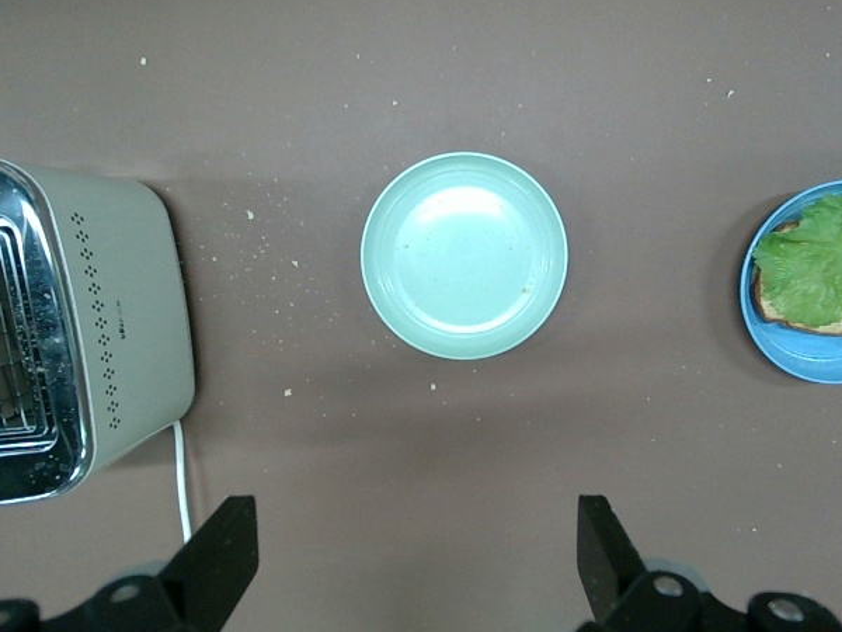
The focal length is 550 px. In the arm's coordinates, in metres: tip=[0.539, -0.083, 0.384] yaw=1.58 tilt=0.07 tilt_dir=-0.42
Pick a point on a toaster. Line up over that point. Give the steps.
Toaster: pixel (94, 344)
Where the gripper would land: (454, 305)
Gap right in the image ≈ -0.259 m
Gap up in the image ≈ -0.001 m
Image right, in the arm's axes = (cos(yaw), sin(yaw)) = (cos(1.58), sin(1.58)) = (-0.009, 1.000)
Image up, in the arm's axes = (-sin(yaw), cos(yaw)) = (-1.000, -0.009)
Move = gap right × image right + gap up × image up = -0.259 × (-0.009, 1.000) + (-0.001) × (-1.000, -0.009) = (0.003, -0.259) m
New position = tip + move = (0.539, -0.083) + (0.003, -0.259) = (0.542, -0.342) m
Length of the move = √(0.003² + (-0.259)²) = 0.259 m
Lined up before moving (within 0.02 m)? 0.259 ≥ 0.02, so no
